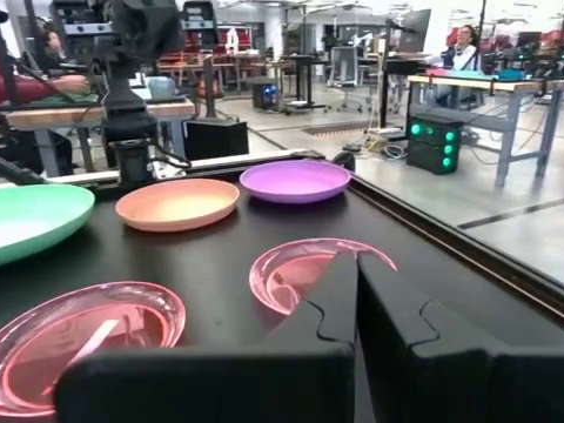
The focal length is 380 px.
[INFO] lens-to-pixel (181, 40) distance: 0.44 m
[INFO] depth to pixel (561, 48): 2.83 m
[INFO] farther item, pixel (289, 111) vs pixel (417, 122): Pixel (289, 111)
[INFO] estimated depth of pixel (330, 221): 0.56 m
[INFO] 3D dist pixel (181, 40) to pixel (289, 111): 5.26 m
